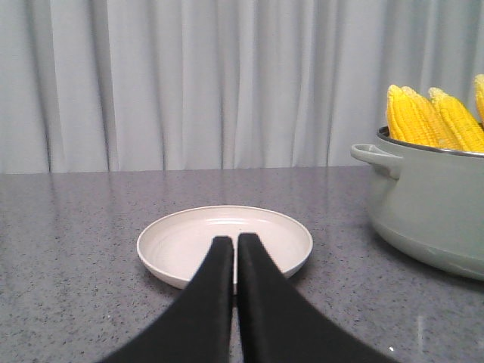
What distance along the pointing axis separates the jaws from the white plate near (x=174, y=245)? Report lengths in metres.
0.276
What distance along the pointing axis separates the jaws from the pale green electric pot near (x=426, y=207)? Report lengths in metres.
0.230
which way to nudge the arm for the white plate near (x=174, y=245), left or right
left
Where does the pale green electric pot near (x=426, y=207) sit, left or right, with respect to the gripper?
right
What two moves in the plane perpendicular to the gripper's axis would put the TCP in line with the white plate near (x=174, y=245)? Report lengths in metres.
0.065 left; 0.178 down
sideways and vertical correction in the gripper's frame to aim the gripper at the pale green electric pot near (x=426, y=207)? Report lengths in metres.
0.195 right; 0.105 down
